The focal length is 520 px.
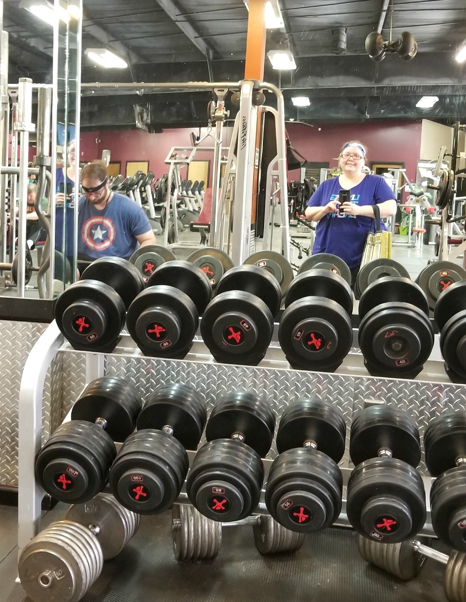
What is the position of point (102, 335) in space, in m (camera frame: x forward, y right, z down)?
(1.51, -0.38, 0.10)

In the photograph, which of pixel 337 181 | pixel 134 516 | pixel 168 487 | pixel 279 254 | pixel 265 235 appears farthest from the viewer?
pixel 265 235

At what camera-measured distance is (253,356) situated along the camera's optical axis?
1455 mm

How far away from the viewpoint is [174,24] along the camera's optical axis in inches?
156

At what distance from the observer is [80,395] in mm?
1918

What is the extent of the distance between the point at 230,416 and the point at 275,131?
2408 mm

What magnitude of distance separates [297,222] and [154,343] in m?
2.65

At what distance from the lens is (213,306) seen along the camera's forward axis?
1.43 m

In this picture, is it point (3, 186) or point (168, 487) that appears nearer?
point (168, 487)

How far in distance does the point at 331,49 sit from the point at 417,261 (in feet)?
5.41

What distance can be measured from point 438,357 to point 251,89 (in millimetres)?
1821

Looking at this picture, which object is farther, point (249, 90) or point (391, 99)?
point (391, 99)

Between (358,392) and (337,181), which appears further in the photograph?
(337,181)

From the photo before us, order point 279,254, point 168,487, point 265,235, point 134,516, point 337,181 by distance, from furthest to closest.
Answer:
point 265,235 → point 337,181 → point 279,254 → point 134,516 → point 168,487

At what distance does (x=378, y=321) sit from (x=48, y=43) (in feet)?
9.91

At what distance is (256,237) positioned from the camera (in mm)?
3584

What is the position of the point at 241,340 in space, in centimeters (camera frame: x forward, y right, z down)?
(143, 2, 11)

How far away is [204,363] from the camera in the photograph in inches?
57.7

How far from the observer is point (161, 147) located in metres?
3.74

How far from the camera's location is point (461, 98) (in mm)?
3592

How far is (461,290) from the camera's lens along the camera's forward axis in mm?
1515

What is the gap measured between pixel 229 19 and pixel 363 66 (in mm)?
1108

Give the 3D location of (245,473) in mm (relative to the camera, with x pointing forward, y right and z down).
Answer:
(1450, 34, 479)
